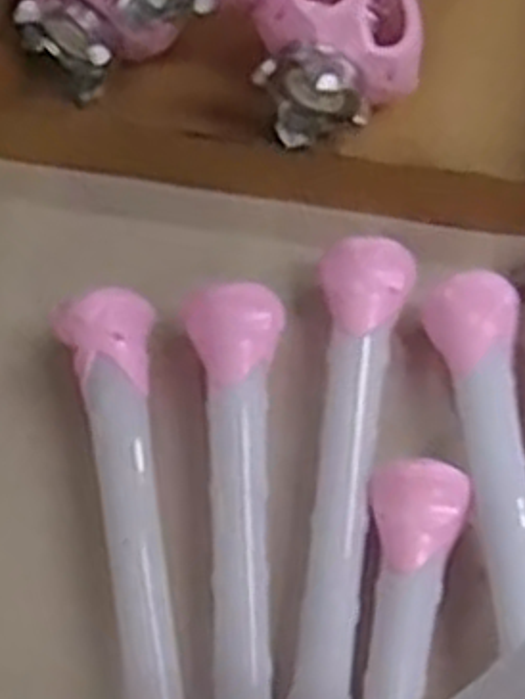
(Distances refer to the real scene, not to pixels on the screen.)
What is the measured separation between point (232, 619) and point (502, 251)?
0.949 ft

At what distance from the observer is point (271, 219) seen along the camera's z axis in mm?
770

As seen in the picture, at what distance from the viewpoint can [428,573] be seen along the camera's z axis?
0.594 m

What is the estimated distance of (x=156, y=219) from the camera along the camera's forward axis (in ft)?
2.526

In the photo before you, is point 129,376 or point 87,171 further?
point 87,171

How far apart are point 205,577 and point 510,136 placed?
357 mm

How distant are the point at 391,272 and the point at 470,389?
8.4 centimetres

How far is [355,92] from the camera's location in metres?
0.730

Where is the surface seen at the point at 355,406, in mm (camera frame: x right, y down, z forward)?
(51, 32, 645)

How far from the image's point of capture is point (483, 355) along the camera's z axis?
655 mm

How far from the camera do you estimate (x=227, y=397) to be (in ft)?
2.155

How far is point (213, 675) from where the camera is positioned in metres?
0.592

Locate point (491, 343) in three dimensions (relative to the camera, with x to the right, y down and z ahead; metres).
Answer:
(0.128, -0.003, 0.656)

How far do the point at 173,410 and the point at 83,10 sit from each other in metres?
0.259

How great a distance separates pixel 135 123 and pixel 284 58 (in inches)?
4.63

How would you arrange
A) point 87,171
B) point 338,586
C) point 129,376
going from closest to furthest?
1. point 338,586
2. point 129,376
3. point 87,171

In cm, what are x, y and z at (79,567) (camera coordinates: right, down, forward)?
(-9.8, 11.8, 63.4)

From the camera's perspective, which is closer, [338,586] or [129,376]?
[338,586]

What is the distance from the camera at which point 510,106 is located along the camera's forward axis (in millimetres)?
784

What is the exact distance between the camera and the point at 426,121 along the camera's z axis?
2.568 ft

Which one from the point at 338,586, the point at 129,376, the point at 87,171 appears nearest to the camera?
the point at 338,586

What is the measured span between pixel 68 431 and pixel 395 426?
0.614 feet
